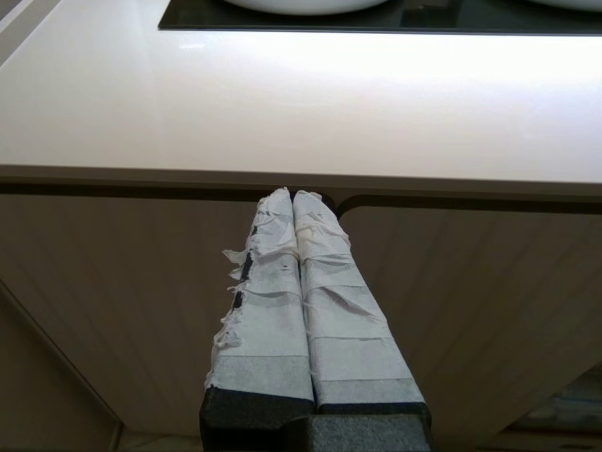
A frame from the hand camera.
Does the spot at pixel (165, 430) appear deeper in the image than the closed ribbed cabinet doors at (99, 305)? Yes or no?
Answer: yes
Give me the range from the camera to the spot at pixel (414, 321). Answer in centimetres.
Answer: 58.7cm
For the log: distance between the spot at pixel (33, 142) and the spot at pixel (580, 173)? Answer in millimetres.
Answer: 521mm
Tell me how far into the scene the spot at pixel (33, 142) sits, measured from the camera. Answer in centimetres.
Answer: 39.4cm
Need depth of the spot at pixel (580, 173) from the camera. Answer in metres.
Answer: 0.415m
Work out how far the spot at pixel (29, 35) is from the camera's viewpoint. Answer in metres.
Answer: 0.543m
